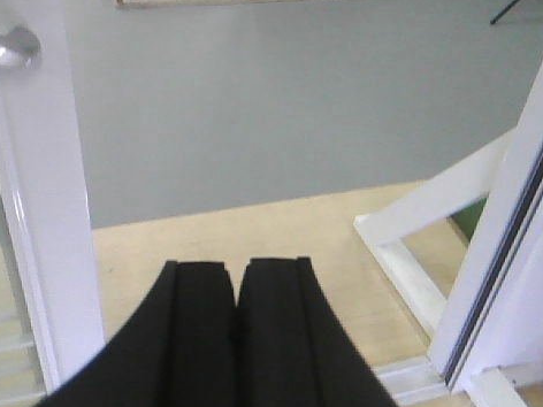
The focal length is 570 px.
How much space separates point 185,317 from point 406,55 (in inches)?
94.89

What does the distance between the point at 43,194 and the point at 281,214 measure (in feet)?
3.098

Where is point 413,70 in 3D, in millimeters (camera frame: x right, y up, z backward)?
(559, 524, -2245)

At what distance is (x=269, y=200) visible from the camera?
153.0 cm

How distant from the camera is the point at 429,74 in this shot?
7.337 ft

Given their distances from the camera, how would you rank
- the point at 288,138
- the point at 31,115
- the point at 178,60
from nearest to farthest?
the point at 31,115, the point at 288,138, the point at 178,60

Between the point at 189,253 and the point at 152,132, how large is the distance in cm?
56.7

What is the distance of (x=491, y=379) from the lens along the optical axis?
1.038 m

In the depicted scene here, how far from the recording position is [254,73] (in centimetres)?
212.9

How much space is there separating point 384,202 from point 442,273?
10.17 inches

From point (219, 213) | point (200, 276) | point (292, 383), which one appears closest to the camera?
point (292, 383)

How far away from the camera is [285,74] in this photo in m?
2.140

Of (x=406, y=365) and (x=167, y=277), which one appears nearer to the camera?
(x=167, y=277)

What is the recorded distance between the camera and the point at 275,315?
9.8cm

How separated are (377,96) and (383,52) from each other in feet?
1.344

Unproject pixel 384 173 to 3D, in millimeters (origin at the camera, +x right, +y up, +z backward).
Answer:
(331, 90, -1687)

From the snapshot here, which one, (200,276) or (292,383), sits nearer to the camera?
(292,383)

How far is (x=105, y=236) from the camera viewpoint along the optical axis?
134.3 centimetres

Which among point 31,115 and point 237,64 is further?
point 237,64

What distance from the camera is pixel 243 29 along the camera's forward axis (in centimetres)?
245.6

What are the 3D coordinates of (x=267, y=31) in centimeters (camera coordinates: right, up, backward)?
(-1.6, 75.6, -245.1)

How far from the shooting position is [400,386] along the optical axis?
1078 mm

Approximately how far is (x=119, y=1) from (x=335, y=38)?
1020 mm
